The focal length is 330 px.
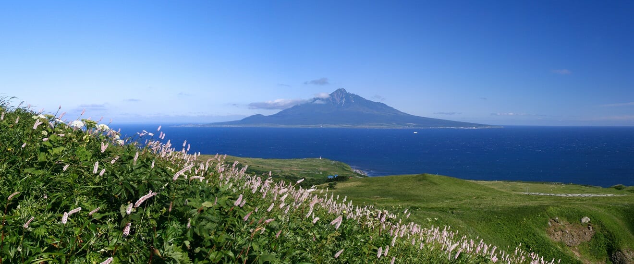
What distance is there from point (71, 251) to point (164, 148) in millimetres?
4948

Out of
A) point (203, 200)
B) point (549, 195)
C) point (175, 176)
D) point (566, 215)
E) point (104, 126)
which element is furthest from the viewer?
point (549, 195)

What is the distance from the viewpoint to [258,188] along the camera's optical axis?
7.68m

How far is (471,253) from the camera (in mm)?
8672

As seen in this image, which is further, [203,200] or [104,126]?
[104,126]

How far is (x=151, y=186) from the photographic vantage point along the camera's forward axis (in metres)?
4.57

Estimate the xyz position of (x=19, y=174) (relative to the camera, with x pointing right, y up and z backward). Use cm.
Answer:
(-400, -58, -447)

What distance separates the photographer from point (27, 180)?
4328mm

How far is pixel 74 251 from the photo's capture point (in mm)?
3514

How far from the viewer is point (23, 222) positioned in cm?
341

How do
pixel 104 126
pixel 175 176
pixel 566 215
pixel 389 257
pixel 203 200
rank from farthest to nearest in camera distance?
pixel 566 215, pixel 104 126, pixel 389 257, pixel 203 200, pixel 175 176

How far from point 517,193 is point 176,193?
186 ft

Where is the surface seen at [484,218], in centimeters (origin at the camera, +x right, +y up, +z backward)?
(1286, -660, -2548)

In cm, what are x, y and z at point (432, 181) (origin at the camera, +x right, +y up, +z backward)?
(1722, -731, -4941)

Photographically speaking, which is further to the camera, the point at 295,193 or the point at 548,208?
the point at 548,208

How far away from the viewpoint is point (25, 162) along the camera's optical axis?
186 inches

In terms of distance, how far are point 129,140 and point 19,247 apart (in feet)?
17.4

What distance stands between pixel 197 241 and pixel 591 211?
31357mm

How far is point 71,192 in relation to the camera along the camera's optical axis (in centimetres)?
438

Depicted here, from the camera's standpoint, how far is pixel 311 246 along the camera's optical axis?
5.21m

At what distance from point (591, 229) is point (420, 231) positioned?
2339 cm

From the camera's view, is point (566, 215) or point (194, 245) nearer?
point (194, 245)

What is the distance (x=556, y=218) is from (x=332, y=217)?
24868 mm
